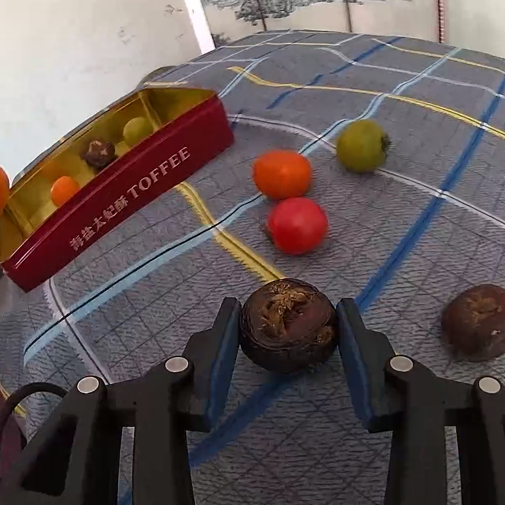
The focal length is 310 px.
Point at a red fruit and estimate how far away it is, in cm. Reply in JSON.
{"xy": [296, 221], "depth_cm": 15.4}
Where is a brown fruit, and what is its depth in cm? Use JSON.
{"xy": [483, 319], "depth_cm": 9.9}
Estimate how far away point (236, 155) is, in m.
0.23
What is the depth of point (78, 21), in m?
1.04
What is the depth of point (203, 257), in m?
0.18
